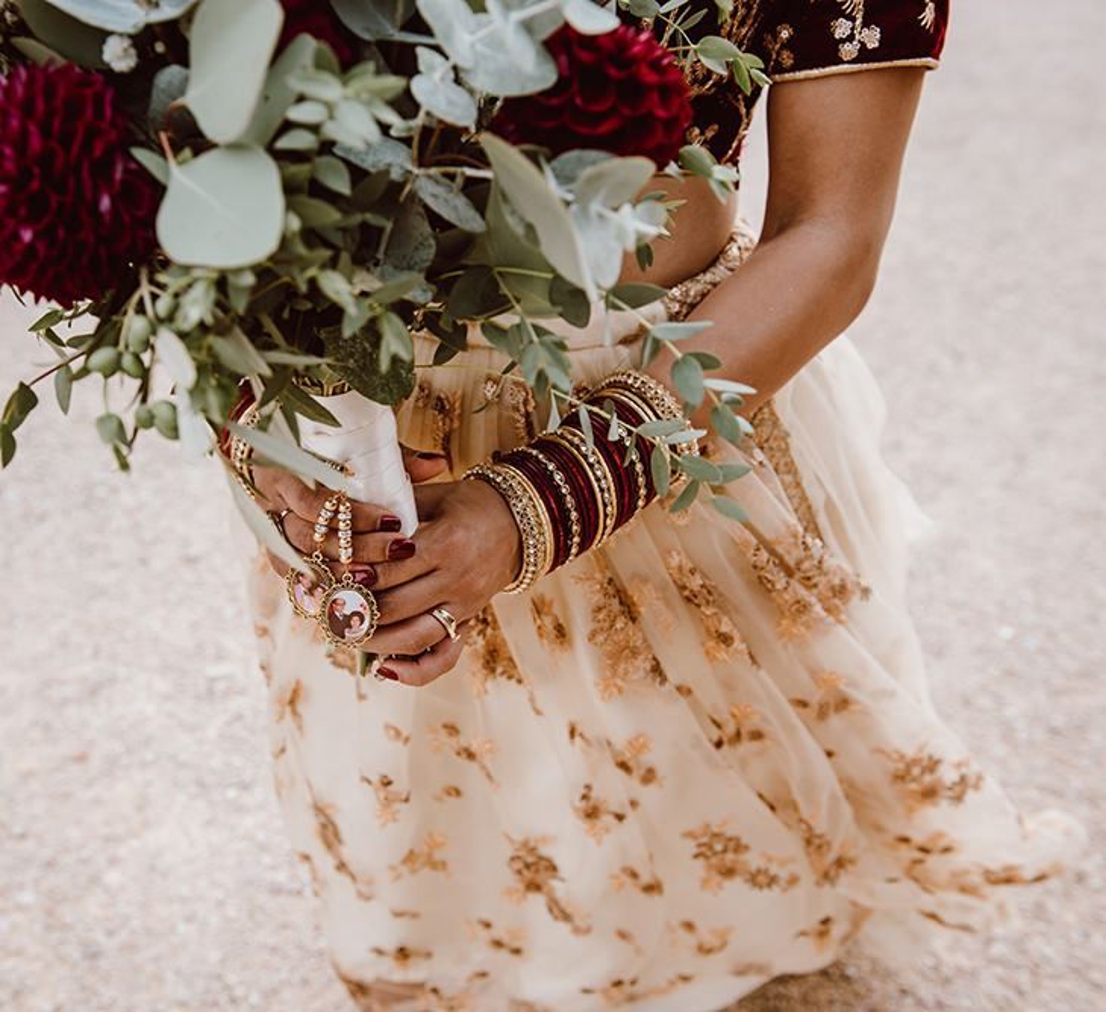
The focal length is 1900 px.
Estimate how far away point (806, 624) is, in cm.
125.5
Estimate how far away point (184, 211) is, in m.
0.762
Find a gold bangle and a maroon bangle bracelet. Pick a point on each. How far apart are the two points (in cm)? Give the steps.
Gold bangle: pixel (521, 520), depth ≈ 102.8 cm
Maroon bangle bracelet: pixel (546, 500), depth ≈ 102.7 cm
Offset in the image plane ≈ 1.7 cm
Depth offset = 102.8 - 102.7 = 0.1 cm
Distance = √(offset in the image plane² + depth offset²) = √(1.7² + 0.1²) = 1.7 cm
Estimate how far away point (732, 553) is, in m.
1.240
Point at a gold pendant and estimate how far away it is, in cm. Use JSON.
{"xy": [349, 614], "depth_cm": 102.3}
